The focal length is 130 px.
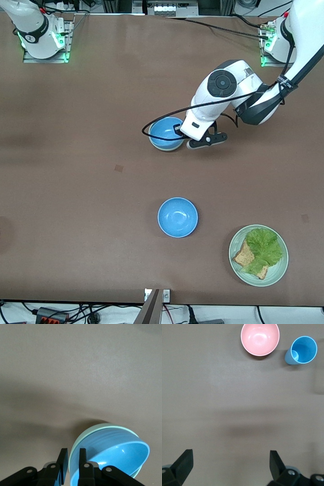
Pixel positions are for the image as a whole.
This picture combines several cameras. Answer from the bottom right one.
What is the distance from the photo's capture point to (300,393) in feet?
1.749

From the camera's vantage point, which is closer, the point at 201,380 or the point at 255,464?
the point at 201,380

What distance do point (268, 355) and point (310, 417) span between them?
30.7 centimetres

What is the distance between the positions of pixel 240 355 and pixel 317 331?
31.0cm

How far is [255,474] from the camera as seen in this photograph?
1.908ft

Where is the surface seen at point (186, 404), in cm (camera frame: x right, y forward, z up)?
(-23.7, 54.0, 0.3)

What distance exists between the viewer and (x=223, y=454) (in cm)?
56.9

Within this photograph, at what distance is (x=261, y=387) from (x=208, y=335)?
0.292m

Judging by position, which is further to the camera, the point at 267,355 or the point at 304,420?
the point at 304,420

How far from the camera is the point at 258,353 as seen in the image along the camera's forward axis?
0.488 m

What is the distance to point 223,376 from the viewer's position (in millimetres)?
525

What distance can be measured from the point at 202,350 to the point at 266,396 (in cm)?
31.5

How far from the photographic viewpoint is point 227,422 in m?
0.550

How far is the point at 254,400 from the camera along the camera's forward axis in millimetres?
537

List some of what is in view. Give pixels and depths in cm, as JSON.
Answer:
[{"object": "pink bowl", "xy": [259, 338], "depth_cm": 49.5}]

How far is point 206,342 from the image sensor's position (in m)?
0.509

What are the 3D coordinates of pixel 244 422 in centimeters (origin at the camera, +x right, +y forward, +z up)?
(0.6, 55.0, -7.4)
